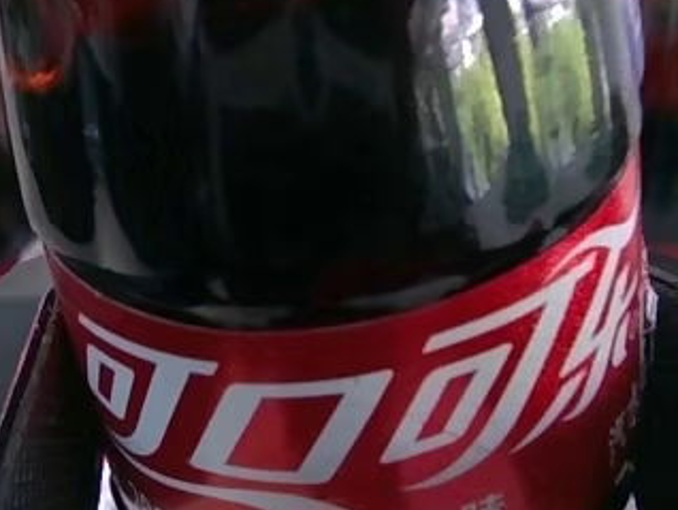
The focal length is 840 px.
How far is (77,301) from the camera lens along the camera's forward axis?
6.2cm

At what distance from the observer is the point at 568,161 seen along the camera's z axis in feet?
0.193

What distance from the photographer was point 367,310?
56 millimetres

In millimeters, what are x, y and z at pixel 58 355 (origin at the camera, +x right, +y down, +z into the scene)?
(-24, 9, 69)

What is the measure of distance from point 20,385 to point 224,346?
1.9 cm

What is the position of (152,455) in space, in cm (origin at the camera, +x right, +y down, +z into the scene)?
(-1.4, 1.6, 6.4)

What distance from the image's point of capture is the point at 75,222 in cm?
5.8

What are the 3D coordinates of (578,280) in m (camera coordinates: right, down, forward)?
(0.017, 0.002, 0.062)

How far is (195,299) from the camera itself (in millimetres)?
56

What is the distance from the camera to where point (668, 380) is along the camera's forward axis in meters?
0.080

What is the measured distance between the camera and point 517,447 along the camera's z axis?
0.209 ft

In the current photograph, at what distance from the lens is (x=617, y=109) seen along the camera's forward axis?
62 millimetres

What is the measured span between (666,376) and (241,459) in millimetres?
41

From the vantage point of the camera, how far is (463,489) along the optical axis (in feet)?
0.207

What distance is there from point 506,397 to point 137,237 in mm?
28
